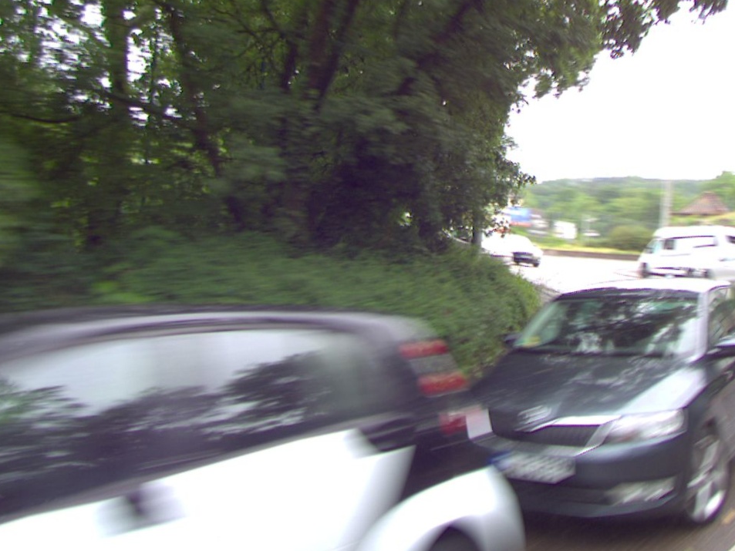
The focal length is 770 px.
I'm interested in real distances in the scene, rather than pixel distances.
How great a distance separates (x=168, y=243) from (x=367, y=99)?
10.4 ft

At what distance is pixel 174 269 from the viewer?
27.8 feet

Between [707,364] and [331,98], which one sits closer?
[707,364]

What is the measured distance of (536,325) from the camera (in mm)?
6107

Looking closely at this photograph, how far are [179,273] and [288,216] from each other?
2257mm

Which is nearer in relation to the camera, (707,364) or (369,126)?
(707,364)

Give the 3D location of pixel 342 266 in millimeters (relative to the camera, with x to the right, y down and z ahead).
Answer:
(-348, -133, 11000)

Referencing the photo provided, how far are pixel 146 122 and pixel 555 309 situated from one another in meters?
7.05

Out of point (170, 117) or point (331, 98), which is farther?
point (170, 117)

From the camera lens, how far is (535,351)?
5690 mm

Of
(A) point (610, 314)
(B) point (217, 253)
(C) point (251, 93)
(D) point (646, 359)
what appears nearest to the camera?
(D) point (646, 359)

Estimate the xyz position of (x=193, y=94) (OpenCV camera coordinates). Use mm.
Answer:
(-2296, -2311, 10180)

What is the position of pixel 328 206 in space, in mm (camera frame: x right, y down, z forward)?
(-598, -1042, 12018)

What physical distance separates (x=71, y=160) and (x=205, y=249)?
10.0 ft

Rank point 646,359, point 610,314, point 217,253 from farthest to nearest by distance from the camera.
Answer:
1. point 217,253
2. point 610,314
3. point 646,359

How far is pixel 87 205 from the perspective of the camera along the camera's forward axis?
1097 cm

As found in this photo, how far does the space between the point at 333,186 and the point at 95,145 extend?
362 centimetres

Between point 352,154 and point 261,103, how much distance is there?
1836mm

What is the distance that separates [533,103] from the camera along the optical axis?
1093 centimetres

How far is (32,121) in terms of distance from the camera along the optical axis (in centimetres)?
1093

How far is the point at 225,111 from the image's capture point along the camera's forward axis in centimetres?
997

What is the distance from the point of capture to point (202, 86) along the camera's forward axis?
10.4m

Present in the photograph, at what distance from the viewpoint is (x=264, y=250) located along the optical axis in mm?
10280
